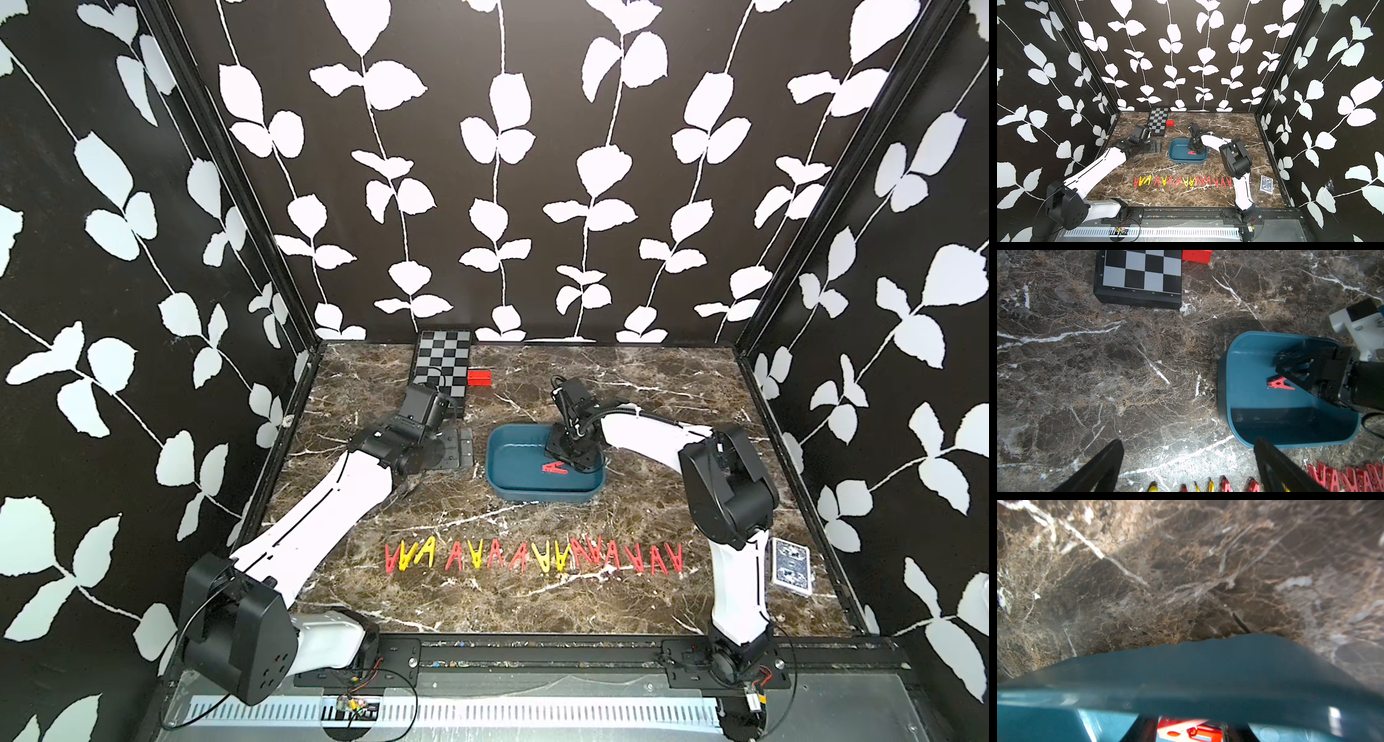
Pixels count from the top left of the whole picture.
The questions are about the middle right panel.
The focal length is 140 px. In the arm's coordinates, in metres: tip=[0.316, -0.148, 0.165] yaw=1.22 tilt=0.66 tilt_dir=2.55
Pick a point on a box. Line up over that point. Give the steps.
Box: at (1248, 350)
Going straight down, the gripper lands at: (1171, 412)
Gap right in the picture ≈ 0.152 m
Gap up in the picture ≈ 0.111 m
Picture right, in the arm's axes = (cos(yaw), sin(yaw)) = (cos(1.22), sin(1.22)) = (0.344, 0.939)
Picture up, in the arm's axes = (-sin(yaw), cos(yaw)) = (-0.939, 0.344)
Move = gap right · picture right + gap up · picture up = 0.152 · (0.344, 0.939) + 0.111 · (-0.939, 0.344) = (-0.052, 0.181) m
New position = tip + move = (0.316, -0.148) + (-0.052, 0.181) = (0.264, 0.033) m
Distance to move = √((-0.052)² + 0.181²) = 0.188 m
Lined up already (within 0.02 m)? 0.188 ≥ 0.02, so no
